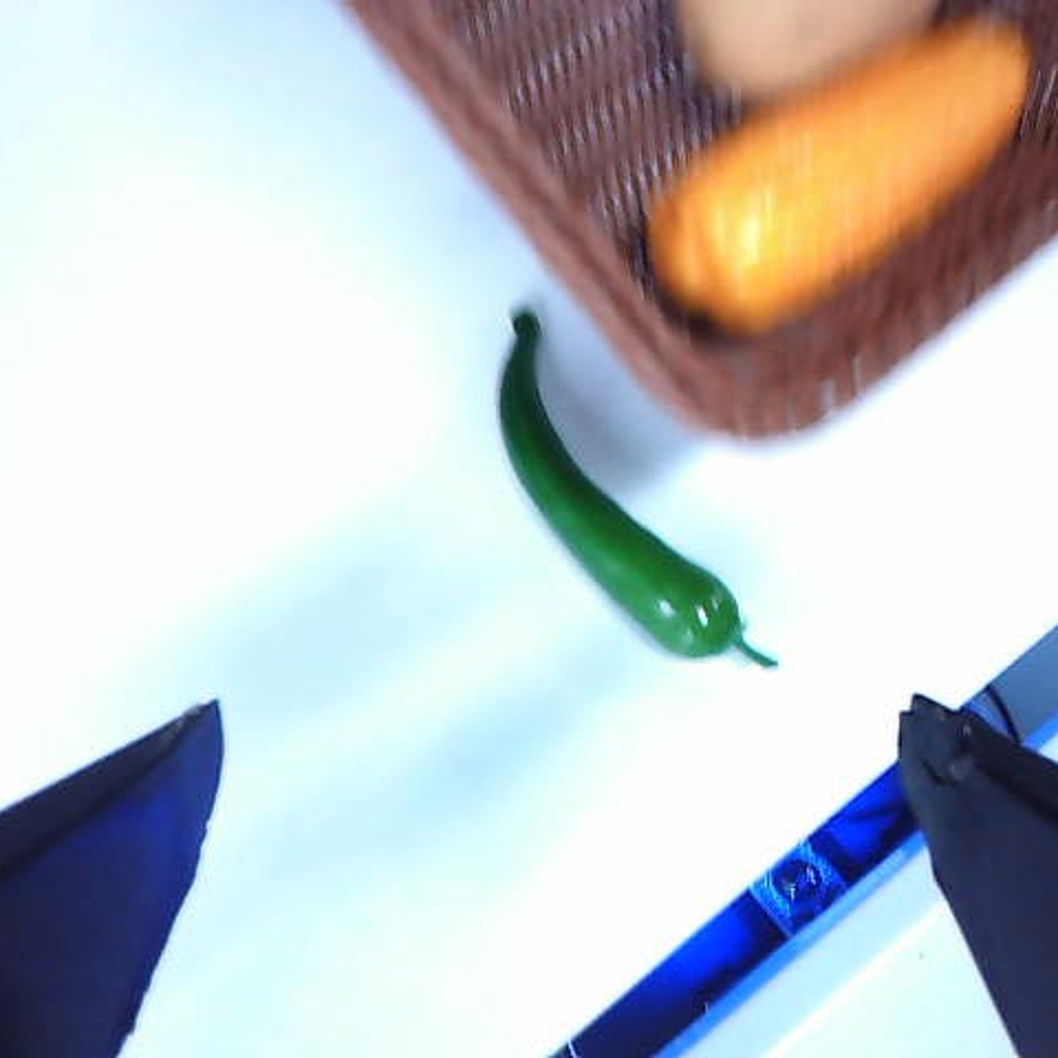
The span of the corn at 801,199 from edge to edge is 5.3 centimetres.
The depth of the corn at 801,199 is 29.0 centimetres.
